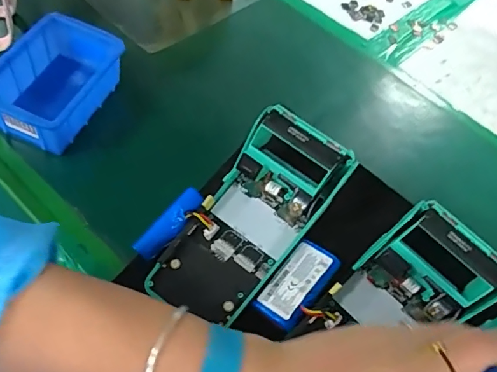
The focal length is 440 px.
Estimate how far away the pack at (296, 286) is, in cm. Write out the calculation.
Edges: (324, 249), (269, 319)
Actual size ≈ 6.6 cm
Size in the image = √((324 − 269)² + (319 − 249)²) = 89 px
Distance from the camera = focal length × actual size ÷ size in the image = 440 × 6.6 ÷ 89 = 32.6 cm
